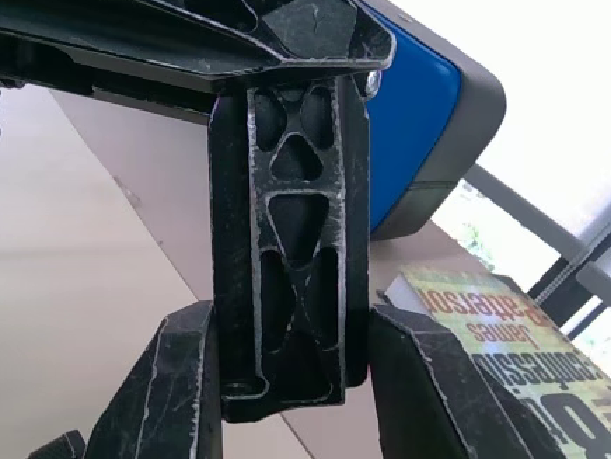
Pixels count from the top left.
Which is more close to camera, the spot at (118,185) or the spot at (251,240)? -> The spot at (251,240)
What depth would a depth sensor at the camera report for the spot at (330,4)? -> 0.091 m
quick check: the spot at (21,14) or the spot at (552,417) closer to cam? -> The spot at (21,14)
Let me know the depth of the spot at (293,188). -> 0.093 m
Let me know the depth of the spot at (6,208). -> 0.348 m
